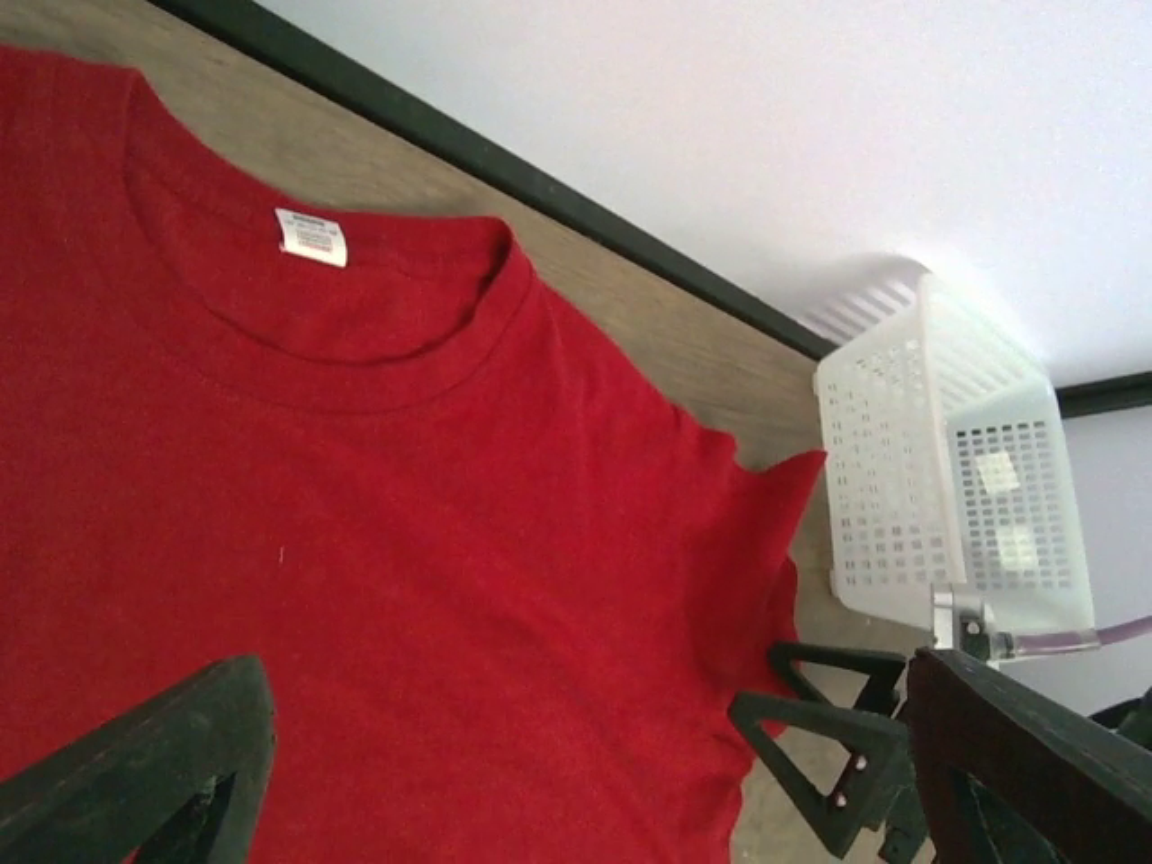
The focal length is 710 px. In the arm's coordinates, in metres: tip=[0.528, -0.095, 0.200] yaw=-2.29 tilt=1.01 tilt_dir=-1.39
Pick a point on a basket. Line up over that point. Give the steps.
Basket: pixel (947, 468)
Going straight down, the gripper lands at: (180, 670)
Gap right in the picture: about 0.399 m
Gap up in the picture: about 0.115 m
Picture right, in the arm's axes = (cos(yaw), sin(yaw)) = (cos(-2.29), sin(-2.29)) = (-0.659, -0.752)
Picture up, in the arm's axes = (-sin(yaw), cos(yaw)) = (0.752, -0.659)
Move = gap right * picture right + gap up * picture up = 0.399 * (-0.659, -0.752) + 0.115 * (0.752, -0.659) = (-0.176, -0.376) m
Goal = tip + move = (0.528, -0.095) + (-0.176, -0.376) = (0.352, -0.471) m
Distance to move = sqrt((-0.176)^2 + (-0.376)^2) = 0.415 m
Already lined up (within 0.02 m)? 0.415 >= 0.02, so no
